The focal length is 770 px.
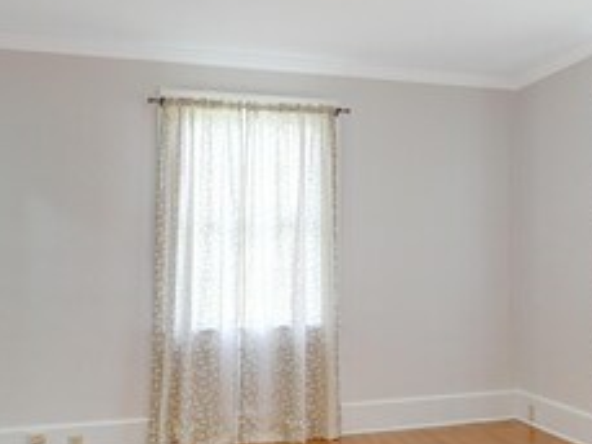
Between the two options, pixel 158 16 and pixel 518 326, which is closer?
pixel 158 16

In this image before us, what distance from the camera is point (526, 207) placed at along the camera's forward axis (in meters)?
5.87

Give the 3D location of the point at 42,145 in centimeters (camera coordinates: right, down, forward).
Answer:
(-160, -49, 552)

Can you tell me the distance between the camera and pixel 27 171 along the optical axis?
5481 millimetres

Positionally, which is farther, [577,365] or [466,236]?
[466,236]

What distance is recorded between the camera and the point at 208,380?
548 centimetres

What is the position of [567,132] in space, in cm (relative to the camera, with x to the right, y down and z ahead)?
(197, -65, 531)

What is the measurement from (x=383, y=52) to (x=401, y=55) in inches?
5.6

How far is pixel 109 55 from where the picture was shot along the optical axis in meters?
5.62

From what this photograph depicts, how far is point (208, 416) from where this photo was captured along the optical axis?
5456mm

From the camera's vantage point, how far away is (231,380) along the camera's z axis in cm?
552

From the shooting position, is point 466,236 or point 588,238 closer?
point 588,238

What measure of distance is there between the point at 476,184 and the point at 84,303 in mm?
3019

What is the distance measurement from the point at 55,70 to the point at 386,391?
10.6ft

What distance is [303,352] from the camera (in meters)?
5.57

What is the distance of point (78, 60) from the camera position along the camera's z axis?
559cm

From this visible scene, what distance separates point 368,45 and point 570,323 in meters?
2.43

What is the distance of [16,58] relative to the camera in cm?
551

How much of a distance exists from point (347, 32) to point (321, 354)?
2.28 metres

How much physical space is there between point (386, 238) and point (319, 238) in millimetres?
564

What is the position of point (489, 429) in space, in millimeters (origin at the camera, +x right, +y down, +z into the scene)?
(1486, 1589, 5615)
